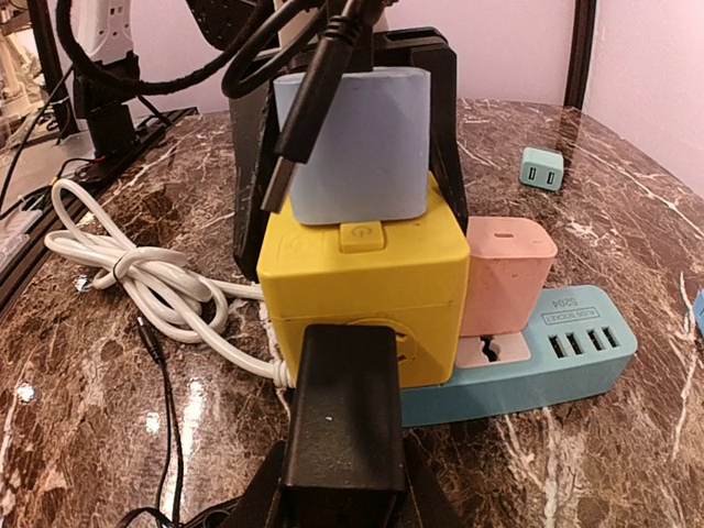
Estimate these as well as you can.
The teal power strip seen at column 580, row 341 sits 0.119 metres from the gripper's fingertips.
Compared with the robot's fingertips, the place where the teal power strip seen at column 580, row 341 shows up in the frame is higher.
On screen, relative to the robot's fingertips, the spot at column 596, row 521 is lower.
